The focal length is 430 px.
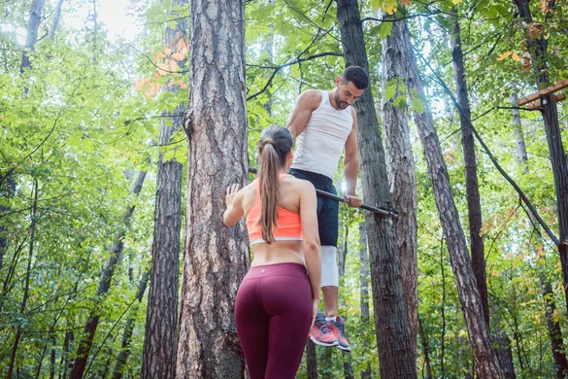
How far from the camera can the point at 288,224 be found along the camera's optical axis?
2.27 m

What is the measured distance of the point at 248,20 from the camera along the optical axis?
462cm

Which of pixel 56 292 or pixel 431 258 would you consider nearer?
pixel 56 292

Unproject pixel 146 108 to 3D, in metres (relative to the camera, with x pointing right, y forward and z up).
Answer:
(-1.58, 4.93, 0.93)

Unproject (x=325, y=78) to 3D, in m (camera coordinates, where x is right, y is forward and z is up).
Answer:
(0.60, 6.18, 1.60)

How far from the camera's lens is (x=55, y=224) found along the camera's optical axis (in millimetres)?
7189

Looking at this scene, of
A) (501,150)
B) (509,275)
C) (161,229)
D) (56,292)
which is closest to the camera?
(161,229)

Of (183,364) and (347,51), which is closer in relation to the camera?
(183,364)

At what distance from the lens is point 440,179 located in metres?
7.17

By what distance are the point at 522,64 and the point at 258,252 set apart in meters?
4.24

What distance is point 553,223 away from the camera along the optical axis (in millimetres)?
12839

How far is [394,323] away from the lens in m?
3.26

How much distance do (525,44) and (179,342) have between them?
4831 millimetres

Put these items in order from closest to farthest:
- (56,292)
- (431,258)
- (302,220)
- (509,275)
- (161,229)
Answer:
(302,220)
(161,229)
(56,292)
(431,258)
(509,275)

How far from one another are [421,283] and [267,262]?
11599mm

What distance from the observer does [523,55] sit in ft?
15.9

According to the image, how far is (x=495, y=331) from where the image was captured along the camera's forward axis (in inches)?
439

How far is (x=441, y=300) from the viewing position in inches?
465

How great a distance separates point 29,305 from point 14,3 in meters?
10.2

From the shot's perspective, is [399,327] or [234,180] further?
[399,327]

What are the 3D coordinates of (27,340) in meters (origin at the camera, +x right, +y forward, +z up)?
(-4.87, 8.20, -2.87)

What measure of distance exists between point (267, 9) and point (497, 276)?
11847 millimetres

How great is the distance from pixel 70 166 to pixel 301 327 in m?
6.91
